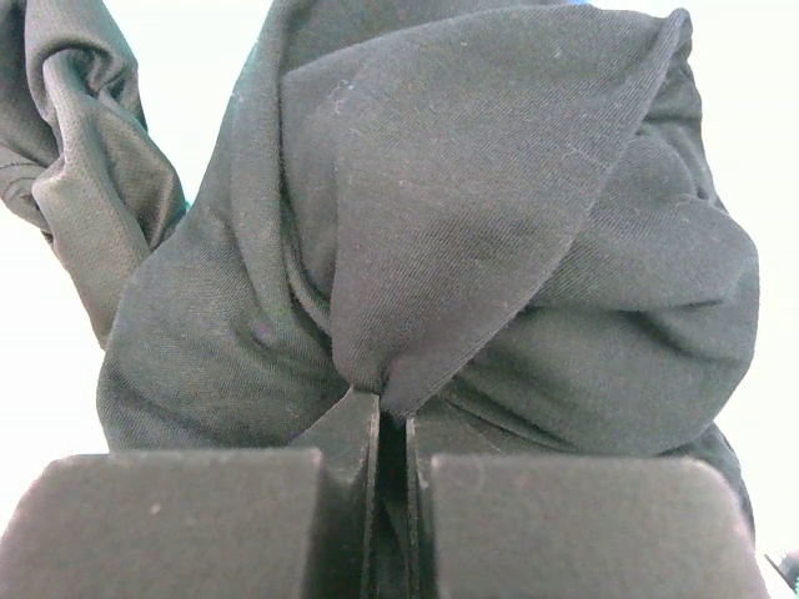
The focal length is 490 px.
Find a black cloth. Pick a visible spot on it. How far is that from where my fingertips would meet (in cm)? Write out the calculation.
Where the fingertips would meet: pixel (395, 368), depth ≈ 14.9 cm
Black cloth: pixel (458, 206), depth ≈ 9.5 cm
Ahead = object depth - fingertip depth = 9.5 - 14.9 = -5.4 cm
Right of the fingertips ≈ 1.3 cm
Down from the fingertips ≈ -3.8 cm
Total distance = √(ahead² + right² + down²) = √((-5.4)² + 1.3² + (-3.8)²) = 6.7 cm
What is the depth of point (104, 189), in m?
0.149
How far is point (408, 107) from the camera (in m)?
0.101
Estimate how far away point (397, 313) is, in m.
0.099
